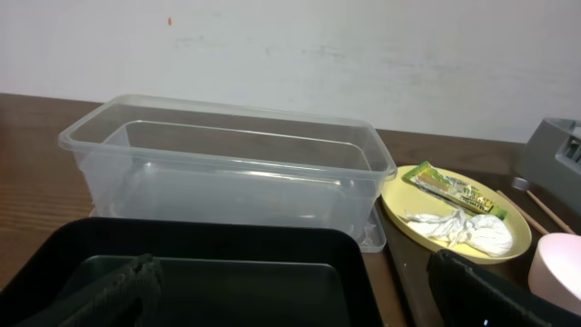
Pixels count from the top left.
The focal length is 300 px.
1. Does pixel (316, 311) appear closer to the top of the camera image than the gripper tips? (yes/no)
No.
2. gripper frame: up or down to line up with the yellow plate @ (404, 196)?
Move down.
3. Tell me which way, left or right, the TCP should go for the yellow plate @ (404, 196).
That's right.
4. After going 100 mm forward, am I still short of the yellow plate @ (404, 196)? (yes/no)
Yes.
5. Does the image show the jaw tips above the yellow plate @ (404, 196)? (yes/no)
No.
